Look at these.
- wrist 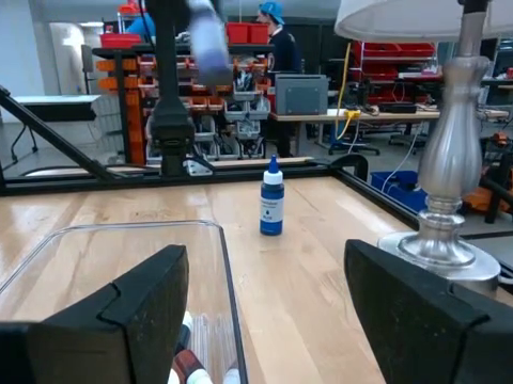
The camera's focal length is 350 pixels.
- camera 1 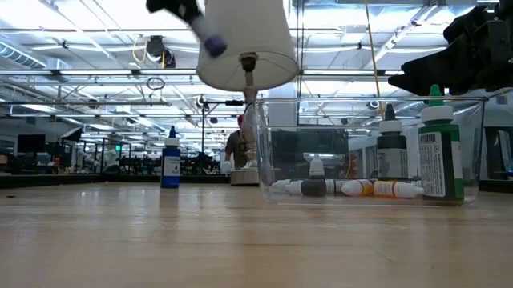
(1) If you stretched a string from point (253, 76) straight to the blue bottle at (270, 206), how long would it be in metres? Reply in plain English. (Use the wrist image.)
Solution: The segment joining point (253, 76) and the blue bottle at (270, 206) has a length of 1.79m.
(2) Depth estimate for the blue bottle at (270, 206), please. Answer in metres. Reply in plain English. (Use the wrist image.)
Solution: The camera is separated from the blue bottle at (270, 206) by 0.48m.
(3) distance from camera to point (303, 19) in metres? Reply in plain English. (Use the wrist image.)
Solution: Relative to the camera, point (303, 19) sits at a depth of 3.70m.
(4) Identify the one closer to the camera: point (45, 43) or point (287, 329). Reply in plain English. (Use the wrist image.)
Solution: Looking at point (45, 43) and point (287, 329), the camera sits closer to point (287, 329).
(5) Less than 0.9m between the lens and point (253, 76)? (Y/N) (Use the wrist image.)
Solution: N
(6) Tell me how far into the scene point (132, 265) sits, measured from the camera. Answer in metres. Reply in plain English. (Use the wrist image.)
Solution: The z-distance from the camera to point (132, 265) is 0.42m.
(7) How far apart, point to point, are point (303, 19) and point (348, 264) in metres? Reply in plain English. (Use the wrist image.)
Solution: distance from point (303, 19) to point (348, 264) is roughly 4.07m
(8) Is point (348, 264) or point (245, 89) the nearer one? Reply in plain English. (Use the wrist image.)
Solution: Between point (348, 264) and point (245, 89), the lens is nearest to point (348, 264).
